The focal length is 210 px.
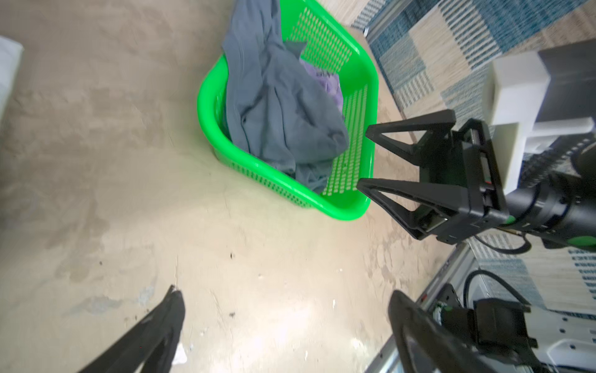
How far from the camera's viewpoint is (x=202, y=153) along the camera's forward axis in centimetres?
30.2

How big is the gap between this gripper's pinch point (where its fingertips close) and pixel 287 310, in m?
0.237

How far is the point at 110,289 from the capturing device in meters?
0.212

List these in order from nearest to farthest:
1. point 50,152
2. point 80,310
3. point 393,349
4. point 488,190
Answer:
point 488,190 → point 80,310 → point 50,152 → point 393,349

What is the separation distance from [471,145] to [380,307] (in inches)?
12.68

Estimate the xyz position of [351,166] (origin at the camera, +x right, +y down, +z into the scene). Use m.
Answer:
(0.112, -0.023, 0.357)

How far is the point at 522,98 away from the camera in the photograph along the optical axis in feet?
0.394

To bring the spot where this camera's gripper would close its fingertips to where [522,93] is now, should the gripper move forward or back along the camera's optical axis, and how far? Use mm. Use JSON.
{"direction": "forward", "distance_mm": 24}

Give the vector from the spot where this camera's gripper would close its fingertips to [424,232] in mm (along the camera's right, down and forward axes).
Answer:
(129, -6, 99)

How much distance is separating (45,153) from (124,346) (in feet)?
0.863

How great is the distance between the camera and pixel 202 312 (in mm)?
246

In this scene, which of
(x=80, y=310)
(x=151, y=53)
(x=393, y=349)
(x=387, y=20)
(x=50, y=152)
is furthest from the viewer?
(x=387, y=20)

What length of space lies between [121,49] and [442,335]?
0.414 meters

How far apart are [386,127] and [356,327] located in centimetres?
30.9

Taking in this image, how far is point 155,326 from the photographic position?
74 millimetres

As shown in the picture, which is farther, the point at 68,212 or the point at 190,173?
the point at 190,173

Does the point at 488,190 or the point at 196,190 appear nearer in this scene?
the point at 488,190

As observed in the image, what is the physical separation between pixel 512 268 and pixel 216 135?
83.6 centimetres

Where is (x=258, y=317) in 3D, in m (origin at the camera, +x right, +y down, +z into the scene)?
(-0.037, 0.169, 0.275)

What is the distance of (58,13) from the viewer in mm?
261

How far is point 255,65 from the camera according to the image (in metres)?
0.287

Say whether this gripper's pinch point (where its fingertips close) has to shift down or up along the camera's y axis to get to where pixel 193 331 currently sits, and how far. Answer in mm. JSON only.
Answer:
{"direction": "down", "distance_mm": 109}

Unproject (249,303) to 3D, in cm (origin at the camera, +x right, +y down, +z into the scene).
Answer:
(-4.9, 15.2, 27.4)

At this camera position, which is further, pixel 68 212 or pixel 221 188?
pixel 221 188

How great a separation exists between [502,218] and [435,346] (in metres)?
0.144

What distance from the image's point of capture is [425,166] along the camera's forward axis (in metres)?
0.233

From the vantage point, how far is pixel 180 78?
0.319 meters
